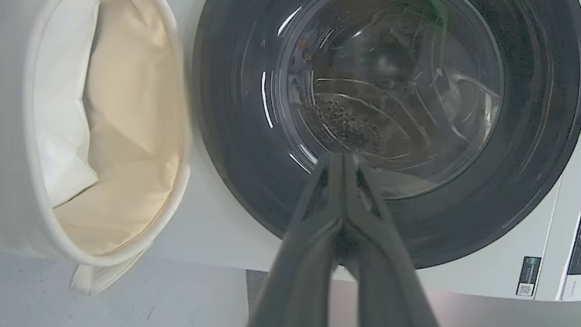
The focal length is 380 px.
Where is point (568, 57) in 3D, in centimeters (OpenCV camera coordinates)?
(30.8, -11.5, 36.8)

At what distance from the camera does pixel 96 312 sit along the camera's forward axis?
0.757 m

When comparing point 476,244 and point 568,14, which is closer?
point 568,14

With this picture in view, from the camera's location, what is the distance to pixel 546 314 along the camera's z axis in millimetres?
1331

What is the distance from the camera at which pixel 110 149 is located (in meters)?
0.575

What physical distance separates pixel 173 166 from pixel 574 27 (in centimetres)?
52.7

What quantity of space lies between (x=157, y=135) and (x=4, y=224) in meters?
0.224

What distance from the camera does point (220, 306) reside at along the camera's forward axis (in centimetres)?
129.4

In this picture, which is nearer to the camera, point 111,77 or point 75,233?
point 75,233

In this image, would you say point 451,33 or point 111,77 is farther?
point 111,77

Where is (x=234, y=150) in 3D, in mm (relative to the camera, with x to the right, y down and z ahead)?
(-72, -17, 521)

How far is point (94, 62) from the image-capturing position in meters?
0.527

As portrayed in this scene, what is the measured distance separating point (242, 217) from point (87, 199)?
0.201 meters

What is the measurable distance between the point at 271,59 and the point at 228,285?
1.005 meters

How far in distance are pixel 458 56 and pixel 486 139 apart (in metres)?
0.110

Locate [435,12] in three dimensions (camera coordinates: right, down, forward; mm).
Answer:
(178, -187, 435)

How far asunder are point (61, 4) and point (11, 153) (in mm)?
199

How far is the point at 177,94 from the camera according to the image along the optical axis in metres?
0.538

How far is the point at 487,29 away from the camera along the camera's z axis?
0.416m

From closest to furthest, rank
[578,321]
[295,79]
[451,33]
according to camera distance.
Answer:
[451,33], [295,79], [578,321]

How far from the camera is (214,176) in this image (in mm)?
592

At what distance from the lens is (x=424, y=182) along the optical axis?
0.496m

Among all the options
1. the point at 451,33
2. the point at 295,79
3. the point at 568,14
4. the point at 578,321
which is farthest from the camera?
the point at 578,321
